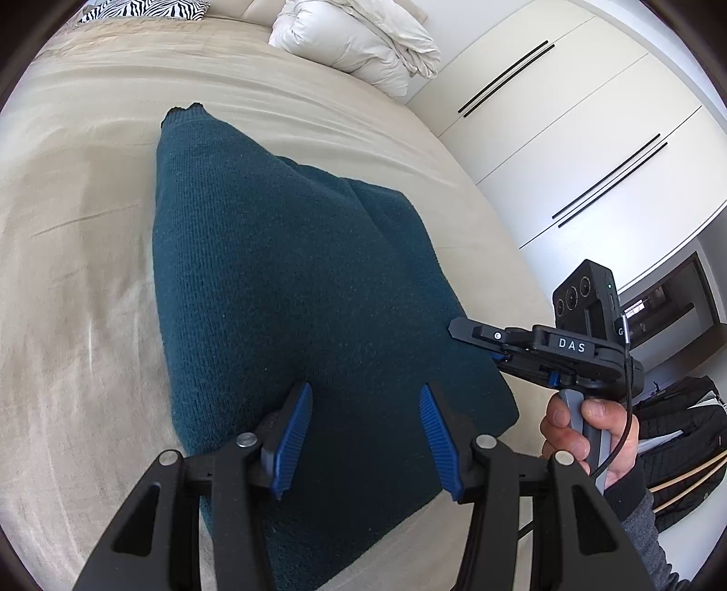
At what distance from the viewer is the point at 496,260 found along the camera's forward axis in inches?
20.62

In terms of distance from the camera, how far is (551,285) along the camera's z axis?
1233 mm

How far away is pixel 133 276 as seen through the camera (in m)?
0.108

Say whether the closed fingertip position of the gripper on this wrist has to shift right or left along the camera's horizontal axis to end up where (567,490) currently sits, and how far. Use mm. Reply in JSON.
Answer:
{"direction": "right", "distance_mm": 53}

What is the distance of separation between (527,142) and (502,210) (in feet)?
1.537

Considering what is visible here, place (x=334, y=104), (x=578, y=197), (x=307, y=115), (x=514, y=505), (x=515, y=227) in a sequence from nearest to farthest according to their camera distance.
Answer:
1. (x=514, y=505)
2. (x=307, y=115)
3. (x=334, y=104)
4. (x=578, y=197)
5. (x=515, y=227)

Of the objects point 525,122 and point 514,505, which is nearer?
point 514,505

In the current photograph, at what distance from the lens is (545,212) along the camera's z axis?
3.927ft

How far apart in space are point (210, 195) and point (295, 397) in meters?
0.102

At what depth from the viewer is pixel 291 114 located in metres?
0.315

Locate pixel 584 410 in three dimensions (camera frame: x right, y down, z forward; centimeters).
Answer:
(17.6, 7.8, 16.0)

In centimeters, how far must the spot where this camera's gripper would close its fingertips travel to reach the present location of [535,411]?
33.9

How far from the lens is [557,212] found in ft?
3.756

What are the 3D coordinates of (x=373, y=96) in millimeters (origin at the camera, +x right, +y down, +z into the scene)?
(31, -714, 716)

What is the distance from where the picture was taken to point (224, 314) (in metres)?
0.095

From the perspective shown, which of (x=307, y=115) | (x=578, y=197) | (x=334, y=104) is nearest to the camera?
(x=307, y=115)

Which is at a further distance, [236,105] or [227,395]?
[236,105]

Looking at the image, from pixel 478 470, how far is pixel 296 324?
0.090 m

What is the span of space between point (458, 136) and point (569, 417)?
6.195ft

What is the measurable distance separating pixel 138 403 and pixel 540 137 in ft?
6.009

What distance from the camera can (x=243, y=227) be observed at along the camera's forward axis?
4.47 inches

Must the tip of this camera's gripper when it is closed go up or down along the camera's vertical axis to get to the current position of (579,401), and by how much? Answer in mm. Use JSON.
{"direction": "down", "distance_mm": 39}

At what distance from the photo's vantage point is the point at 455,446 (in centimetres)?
6.9

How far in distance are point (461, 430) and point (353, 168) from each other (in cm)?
33.3

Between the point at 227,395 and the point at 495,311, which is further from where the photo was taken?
the point at 495,311

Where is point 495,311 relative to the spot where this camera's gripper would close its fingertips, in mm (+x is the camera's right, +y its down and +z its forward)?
(197, -36, 253)

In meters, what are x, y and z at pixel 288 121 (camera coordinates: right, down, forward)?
(-0.102, -0.256, 0.299)
